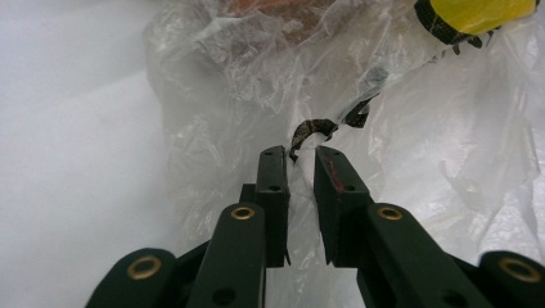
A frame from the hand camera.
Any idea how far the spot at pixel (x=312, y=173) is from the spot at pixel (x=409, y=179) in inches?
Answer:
The segment joining the spot at pixel (x=312, y=173) and the spot at pixel (x=409, y=179) has a length of 2.0 inches.
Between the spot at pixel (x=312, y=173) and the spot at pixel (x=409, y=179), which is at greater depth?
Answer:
Of the spot at pixel (x=312, y=173) and the spot at pixel (x=409, y=179), the camera is farther from the spot at pixel (x=409, y=179).
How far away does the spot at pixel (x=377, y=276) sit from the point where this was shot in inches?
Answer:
From the lens, the spot at pixel (x=377, y=276) is about 2.6 inches away.
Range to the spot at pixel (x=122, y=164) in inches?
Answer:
The spot at pixel (x=122, y=164) sits 4.7 inches from the camera.
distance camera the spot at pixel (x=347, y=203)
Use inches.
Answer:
The image puts the spot at pixel (x=347, y=203) at a depth of 2.9 inches.
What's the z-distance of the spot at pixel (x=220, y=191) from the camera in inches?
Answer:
The range from the camera to the spot at pixel (x=220, y=191) is 3.9 inches.
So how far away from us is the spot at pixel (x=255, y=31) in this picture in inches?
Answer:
The spot at pixel (x=255, y=31) lies at roughly 5.5 inches from the camera.
